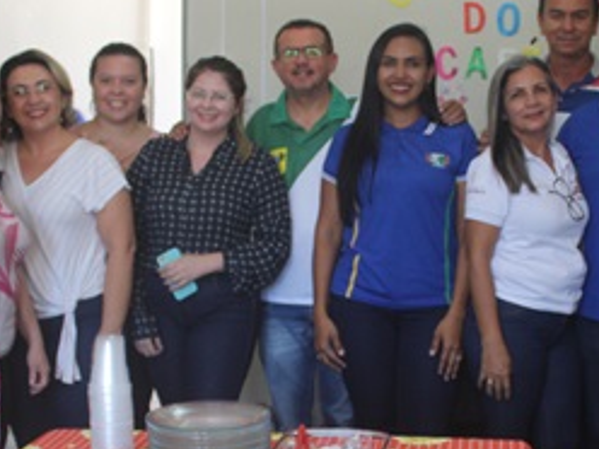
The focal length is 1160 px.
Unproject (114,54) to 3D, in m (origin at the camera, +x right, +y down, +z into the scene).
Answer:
(-0.49, -0.45, 3.23)

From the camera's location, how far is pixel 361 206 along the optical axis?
303cm

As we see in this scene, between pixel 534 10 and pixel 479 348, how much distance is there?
166 cm

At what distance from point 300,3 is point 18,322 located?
6.52ft

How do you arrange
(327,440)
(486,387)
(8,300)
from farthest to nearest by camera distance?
1. (486,387)
2. (8,300)
3. (327,440)

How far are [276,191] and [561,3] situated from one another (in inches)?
37.3

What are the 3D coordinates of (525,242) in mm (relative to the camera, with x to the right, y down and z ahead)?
(573, 45, 2913)

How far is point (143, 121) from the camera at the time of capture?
349 centimetres

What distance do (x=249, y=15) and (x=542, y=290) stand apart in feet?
6.28

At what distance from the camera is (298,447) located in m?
1.94

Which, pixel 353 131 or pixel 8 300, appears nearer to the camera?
pixel 8 300

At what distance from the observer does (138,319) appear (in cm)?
306

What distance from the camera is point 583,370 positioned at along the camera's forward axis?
3031 millimetres

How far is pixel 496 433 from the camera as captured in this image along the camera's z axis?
2997mm

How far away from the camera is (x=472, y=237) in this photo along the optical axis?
295 cm

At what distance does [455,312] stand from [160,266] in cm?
77

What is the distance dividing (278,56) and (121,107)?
45cm

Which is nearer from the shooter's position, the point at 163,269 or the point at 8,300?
the point at 8,300

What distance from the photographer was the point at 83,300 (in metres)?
2.92

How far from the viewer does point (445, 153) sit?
2989 mm

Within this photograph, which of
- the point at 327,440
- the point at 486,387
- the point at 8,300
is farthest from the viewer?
the point at 486,387

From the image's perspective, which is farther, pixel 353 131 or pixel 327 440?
pixel 353 131

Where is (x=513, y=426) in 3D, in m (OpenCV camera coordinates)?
(0.56, 0.53, 2.98)
